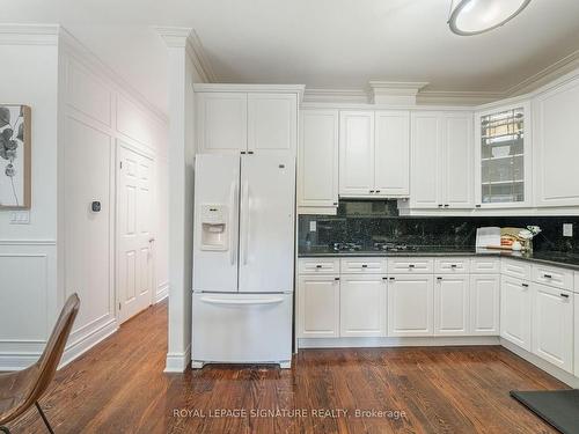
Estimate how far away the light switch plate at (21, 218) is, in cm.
232.4
